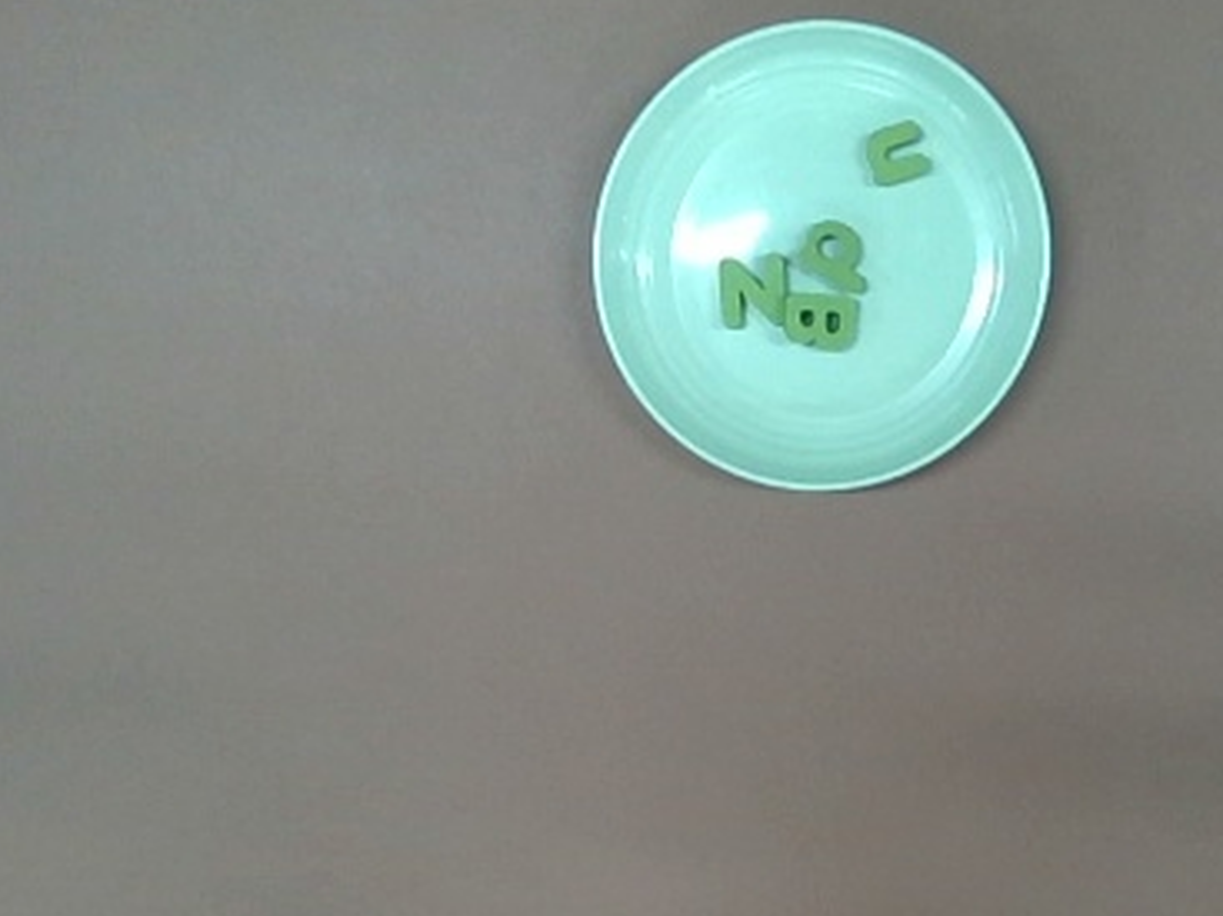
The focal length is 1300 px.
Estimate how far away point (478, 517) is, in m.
0.622
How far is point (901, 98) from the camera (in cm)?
56.2
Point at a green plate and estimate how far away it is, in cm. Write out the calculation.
Location: (821, 214)
Edges: (821, 21), (821, 487)
Size in pixels = 487 - 21 = 466 px
True size ~ 20.0 cm
Distance from the camera = focal length * true size / size in pixels = 1300 * 20.0 / 466 = 55.8 cm
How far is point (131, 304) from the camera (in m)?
0.611
